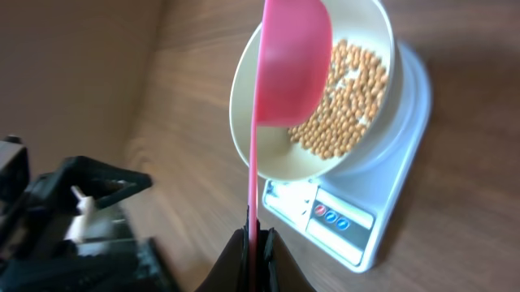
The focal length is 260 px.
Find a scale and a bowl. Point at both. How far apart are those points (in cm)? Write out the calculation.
Scale: at (336, 207), depth ≈ 26.1 cm
Bowl: at (288, 163), depth ≈ 26.1 cm
Difference across the image ≈ 6.5 cm
Depth difference = 26.1 - 26.1 = 0.0 cm
Straight-line distance = √(difference across the image² + depth difference²) = √(6.5² + 0.0²) = 6.5 cm
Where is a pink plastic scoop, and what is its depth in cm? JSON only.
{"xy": [296, 29], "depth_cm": 11.2}
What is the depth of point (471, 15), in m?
0.22
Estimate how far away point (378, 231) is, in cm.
22.9
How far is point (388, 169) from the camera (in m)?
0.23
